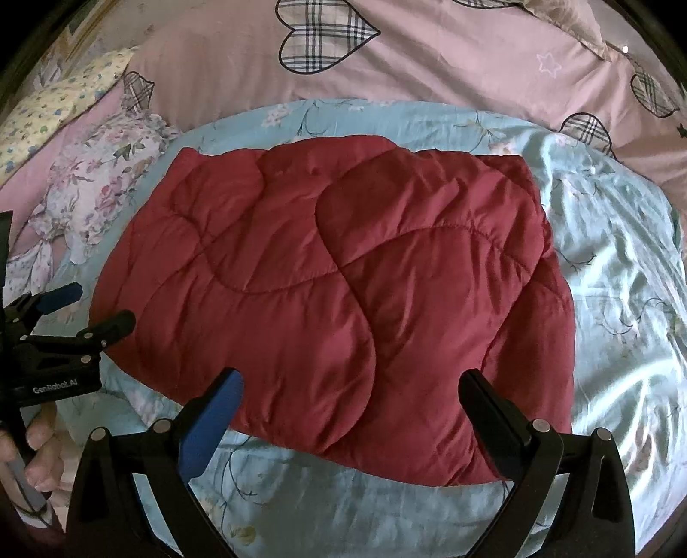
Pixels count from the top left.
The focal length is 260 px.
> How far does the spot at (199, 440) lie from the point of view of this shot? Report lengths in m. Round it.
0.07
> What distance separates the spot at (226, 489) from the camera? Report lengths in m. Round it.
0.19
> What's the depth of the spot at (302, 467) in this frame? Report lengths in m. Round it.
0.19
